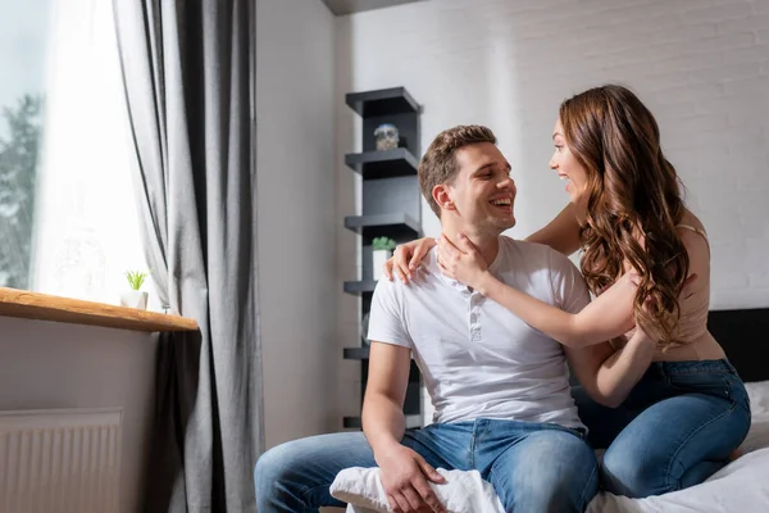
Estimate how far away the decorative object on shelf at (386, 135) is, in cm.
347.9
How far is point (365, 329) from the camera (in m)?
3.473
